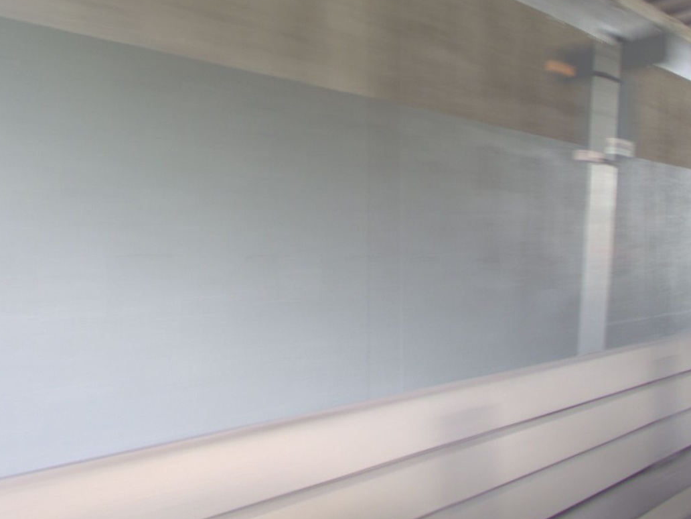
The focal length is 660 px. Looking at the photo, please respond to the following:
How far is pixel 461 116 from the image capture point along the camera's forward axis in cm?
656

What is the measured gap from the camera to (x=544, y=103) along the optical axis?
25.0 ft

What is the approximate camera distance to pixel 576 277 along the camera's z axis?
8022 millimetres

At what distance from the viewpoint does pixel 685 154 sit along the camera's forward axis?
10395 mm

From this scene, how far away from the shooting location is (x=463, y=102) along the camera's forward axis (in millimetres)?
6614

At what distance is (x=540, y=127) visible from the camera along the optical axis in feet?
24.8

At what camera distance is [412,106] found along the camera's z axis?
608 centimetres

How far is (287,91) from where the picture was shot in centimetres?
513
